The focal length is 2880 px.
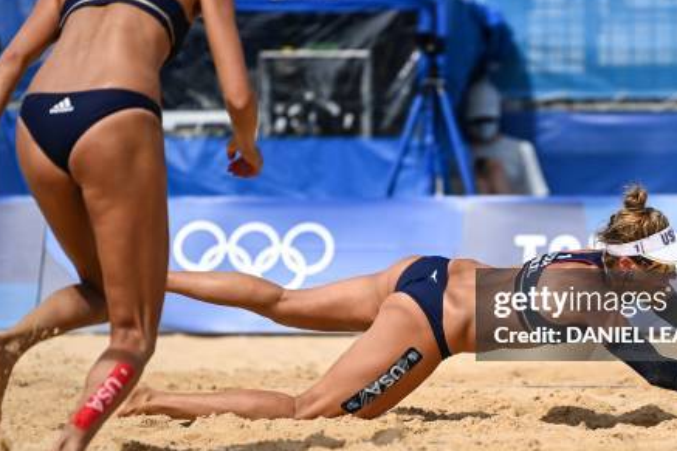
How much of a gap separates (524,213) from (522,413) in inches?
218

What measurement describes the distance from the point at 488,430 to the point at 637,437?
56cm

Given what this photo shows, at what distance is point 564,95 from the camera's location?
21499 mm

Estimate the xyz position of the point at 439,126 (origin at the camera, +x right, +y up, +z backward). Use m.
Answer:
(0.72, 0.71, -20.60)

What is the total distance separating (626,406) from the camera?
442 inches

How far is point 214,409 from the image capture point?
387 inches

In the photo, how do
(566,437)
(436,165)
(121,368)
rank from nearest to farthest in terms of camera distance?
1. (121,368)
2. (566,437)
3. (436,165)

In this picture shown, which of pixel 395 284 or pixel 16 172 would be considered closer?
pixel 395 284

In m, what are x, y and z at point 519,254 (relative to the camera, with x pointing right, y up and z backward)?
(1.02, -0.16, -16.09)

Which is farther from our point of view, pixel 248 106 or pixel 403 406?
pixel 403 406

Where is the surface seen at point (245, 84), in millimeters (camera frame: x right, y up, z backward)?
(-253, 384, -7848)

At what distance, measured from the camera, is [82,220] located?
804 centimetres

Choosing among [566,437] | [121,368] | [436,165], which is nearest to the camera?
[121,368]

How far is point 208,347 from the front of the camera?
15.4 metres

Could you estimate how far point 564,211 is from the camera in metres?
16.3

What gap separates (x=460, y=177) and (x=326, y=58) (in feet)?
4.77

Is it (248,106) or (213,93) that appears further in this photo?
(213,93)

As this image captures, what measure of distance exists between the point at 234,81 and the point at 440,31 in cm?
1253

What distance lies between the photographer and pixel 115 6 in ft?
26.3

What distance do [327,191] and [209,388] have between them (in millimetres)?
8609

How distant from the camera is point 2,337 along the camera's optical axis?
8247 mm

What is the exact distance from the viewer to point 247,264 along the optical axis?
16248 millimetres

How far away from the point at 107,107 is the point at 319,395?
2.36 m
